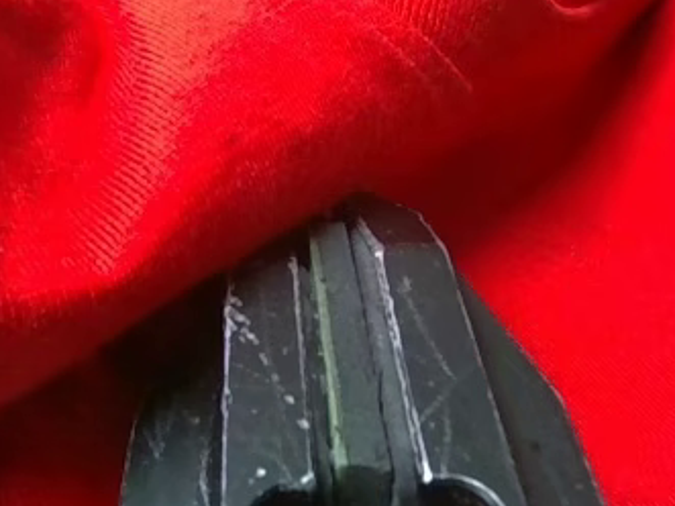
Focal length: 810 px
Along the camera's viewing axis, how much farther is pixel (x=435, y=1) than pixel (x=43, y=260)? 26 mm
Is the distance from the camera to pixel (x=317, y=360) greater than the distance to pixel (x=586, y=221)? no
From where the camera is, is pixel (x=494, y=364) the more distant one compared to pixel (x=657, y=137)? no
